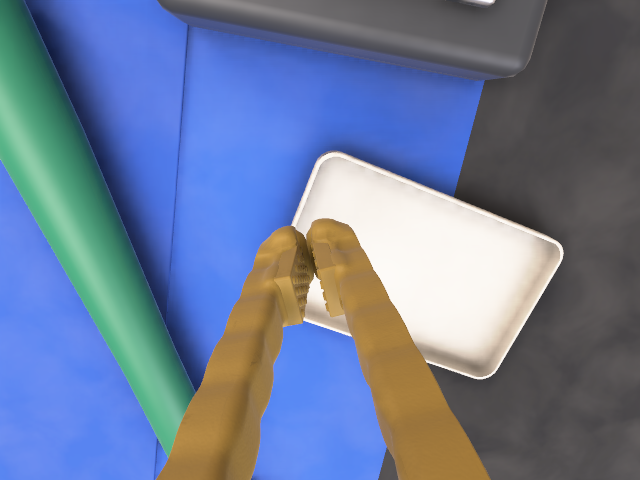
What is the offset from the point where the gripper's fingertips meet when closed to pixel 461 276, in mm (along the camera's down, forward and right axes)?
(15, 69, 83)

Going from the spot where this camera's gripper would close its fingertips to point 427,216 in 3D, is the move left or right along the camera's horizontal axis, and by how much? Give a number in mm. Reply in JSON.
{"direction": "right", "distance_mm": 61}

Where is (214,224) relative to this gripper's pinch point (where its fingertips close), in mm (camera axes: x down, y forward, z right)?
(-14, 57, -52)

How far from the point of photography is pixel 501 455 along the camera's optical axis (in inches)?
11.21

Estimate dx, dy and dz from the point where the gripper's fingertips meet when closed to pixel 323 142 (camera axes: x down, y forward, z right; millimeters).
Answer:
(-55, 46, 6)

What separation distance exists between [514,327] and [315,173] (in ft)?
0.47

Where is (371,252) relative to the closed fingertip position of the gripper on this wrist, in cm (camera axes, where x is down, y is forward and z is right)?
(0.1, 6.3, 3.2)

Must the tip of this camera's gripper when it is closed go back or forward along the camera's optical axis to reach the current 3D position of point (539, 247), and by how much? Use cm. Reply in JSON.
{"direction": "forward", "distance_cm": 6.6}

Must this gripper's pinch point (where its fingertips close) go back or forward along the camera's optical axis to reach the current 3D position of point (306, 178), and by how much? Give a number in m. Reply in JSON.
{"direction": "forward", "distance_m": 0.052}

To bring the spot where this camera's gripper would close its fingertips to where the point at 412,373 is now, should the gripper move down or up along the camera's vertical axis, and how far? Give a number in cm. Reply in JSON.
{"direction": "down", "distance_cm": 2.0}

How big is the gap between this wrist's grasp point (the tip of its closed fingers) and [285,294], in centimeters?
3.7

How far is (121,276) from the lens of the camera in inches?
8.13

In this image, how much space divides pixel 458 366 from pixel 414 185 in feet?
0.37

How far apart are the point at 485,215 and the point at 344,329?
9.6cm

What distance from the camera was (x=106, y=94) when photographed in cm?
20.7

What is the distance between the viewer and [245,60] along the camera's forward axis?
207mm

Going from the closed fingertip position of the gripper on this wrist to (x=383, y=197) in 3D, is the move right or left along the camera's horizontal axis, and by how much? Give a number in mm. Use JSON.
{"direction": "right", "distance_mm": 37}

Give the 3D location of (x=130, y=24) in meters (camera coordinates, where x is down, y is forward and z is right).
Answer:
(-0.099, 0.198, -0.087)

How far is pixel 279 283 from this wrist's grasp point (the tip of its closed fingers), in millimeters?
38

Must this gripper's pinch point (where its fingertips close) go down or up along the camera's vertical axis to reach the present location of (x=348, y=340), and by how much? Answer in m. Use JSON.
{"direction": "down", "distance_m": 0.053}
